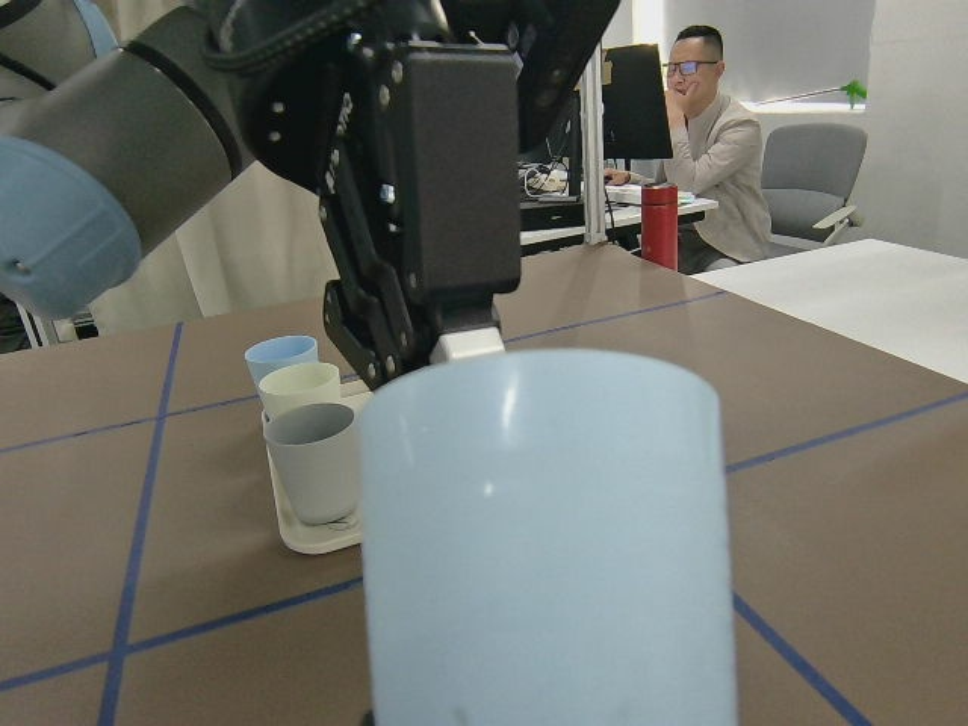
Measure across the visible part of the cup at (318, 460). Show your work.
True size ≈ 9.9 cm
Edge pixels: (304, 407), (335, 520)
Size in pixels = √((335 − 304)² + (520 − 407)²) = 117 px
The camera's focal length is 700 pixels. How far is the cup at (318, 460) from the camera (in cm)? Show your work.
Distance from the camera = focal length × true size / size in pixels = 700 × 9.9 / 117 = 59.2 cm
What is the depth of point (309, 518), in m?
0.582
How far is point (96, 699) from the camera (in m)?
0.440
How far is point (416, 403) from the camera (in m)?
0.135
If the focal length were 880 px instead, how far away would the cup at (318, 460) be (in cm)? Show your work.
Distance from the camera = focal length × true size / size in pixels = 880 × 9.9 / 117 = 74.5 cm
